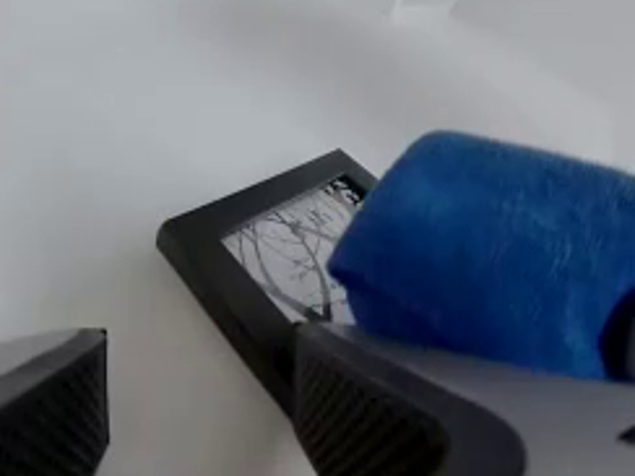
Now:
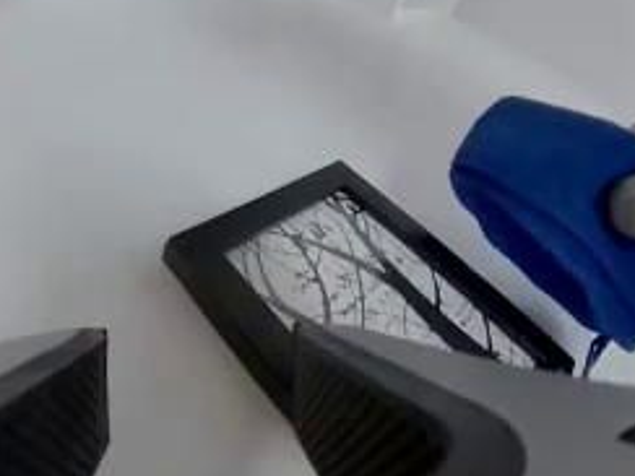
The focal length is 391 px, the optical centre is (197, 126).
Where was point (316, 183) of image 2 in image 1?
[314, 171]
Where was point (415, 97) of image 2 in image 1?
[413, 92]
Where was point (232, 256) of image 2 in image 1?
[229, 242]
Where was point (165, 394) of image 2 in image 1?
[157, 384]
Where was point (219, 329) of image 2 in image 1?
[215, 318]
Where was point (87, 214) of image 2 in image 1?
[80, 200]
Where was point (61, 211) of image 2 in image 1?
[53, 197]
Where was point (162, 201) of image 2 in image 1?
[157, 192]
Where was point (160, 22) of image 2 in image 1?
[157, 12]
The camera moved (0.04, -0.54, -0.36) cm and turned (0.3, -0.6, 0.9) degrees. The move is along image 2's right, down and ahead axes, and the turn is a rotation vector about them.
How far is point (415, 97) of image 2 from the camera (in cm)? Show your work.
In image 1: (413, 92)
Lens distortion: too large to triangulate
Depth by eye ≈ 33.0 cm
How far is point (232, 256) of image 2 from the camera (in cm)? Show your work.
In image 1: (229, 242)
Lens distortion: small
With the camera's turn undone = (229, 242) rotated by (-0.3, 0.6, -0.9) degrees = (235, 244)
Shift in y = 244 - 256 = -12 px
Pixels from centre = 244 - 126 = 118 px
Depth = (focal length · move down - pixels from centre · move ahead) / shift = (391 · (-0.54) - 118 · (-0.36)) / (-12) = (-211.14 - (-42.48)) / (-12) = -168.66 / (-12) = 14.1 cm
